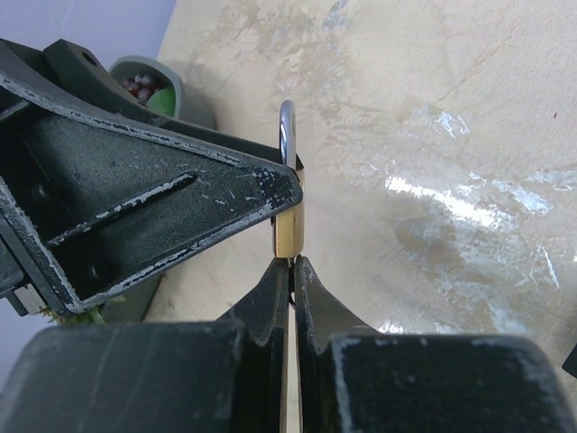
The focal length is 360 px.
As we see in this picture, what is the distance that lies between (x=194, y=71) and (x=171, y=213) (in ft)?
1.351

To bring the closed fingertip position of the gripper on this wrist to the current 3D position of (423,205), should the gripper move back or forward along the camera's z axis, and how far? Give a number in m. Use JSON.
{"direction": "forward", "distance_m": 0.091}

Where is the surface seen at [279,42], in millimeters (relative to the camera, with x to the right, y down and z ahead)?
(-16, -186, 366)

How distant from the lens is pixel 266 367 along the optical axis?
0.162 ft

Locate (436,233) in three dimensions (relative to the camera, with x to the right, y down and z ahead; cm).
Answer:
(9.2, 0.7, 23.2)

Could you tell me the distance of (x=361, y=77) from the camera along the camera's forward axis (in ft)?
0.959

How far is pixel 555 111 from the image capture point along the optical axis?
20.0cm

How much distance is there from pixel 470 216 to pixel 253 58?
0.956 feet

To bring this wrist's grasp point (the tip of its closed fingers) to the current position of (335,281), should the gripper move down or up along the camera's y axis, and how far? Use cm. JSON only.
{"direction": "down", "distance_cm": 2.8}

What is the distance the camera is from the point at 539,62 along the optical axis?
20.9 cm

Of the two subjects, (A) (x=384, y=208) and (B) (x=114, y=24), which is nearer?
(A) (x=384, y=208)

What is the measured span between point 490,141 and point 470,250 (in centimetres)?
6.9

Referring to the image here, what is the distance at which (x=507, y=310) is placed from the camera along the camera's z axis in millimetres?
199

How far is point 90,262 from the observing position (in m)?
0.117

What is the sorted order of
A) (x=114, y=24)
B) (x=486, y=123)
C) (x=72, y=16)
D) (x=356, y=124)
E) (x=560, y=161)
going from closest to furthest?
(x=560, y=161) → (x=486, y=123) → (x=356, y=124) → (x=72, y=16) → (x=114, y=24)

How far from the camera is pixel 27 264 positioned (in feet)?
0.347

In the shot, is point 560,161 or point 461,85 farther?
point 461,85

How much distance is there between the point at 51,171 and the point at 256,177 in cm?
6.7

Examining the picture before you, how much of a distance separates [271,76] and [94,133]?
283mm

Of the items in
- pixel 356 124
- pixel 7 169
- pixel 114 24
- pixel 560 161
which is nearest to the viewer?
pixel 7 169

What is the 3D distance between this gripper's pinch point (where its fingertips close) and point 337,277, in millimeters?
131

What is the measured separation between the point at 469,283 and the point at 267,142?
0.224m

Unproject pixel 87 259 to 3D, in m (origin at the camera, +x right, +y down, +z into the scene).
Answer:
(-0.069, 0.012, 0.117)

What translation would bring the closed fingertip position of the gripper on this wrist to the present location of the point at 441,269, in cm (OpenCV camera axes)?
(9.5, 1.2, 7.7)

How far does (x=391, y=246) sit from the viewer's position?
25.0cm

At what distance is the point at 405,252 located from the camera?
0.243 m
